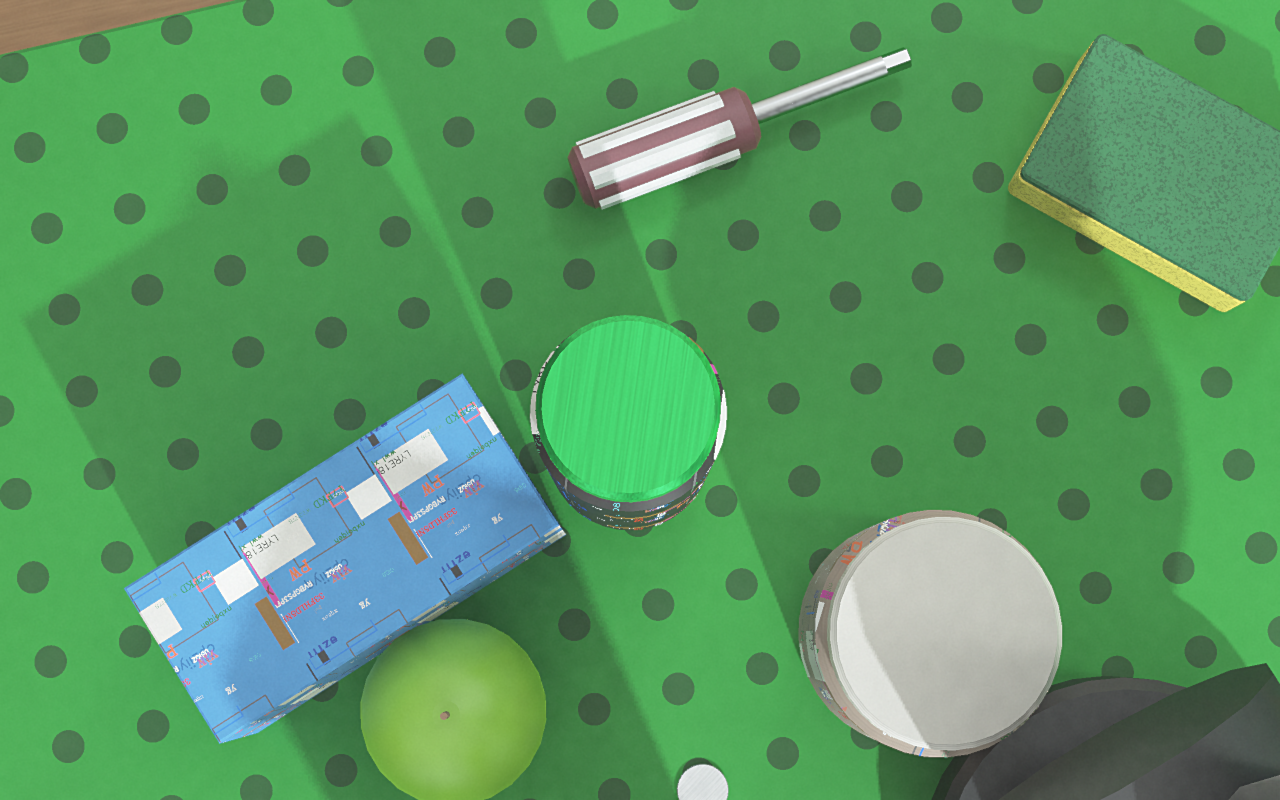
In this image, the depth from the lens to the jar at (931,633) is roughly sixty-eight centimetres.
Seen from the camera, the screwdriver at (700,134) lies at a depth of seventy-seven centimetres.
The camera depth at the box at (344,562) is seventy-one centimetres.
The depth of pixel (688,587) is seventy-eight centimetres.
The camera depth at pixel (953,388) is seventy-nine centimetres.
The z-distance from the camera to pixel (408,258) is eighty centimetres.
